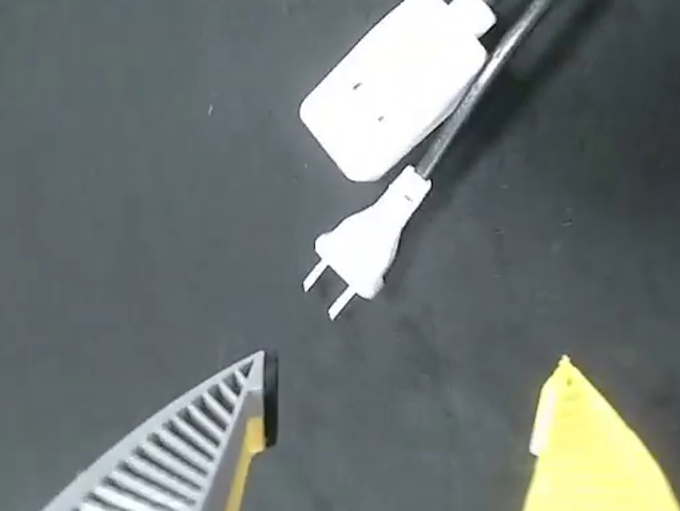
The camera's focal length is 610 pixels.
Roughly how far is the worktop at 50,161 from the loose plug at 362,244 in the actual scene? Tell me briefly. That's roughly 13.7 cm.
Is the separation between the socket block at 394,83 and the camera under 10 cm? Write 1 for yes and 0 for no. 0
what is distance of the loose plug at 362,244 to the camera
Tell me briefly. It's about 18.5 cm away.
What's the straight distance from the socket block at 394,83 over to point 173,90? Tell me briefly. Roughly 8.7 cm in a straight line.
